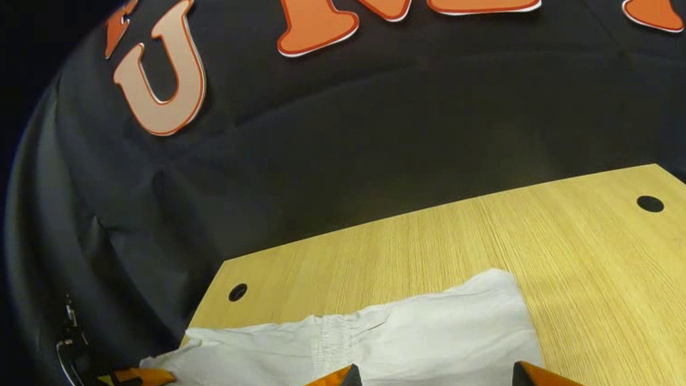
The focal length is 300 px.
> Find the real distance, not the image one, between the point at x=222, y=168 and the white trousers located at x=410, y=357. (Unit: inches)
19.7 inches.
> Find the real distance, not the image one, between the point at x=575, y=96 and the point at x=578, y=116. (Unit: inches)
1.7 inches.
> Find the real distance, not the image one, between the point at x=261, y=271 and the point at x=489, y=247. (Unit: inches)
19.3 inches.
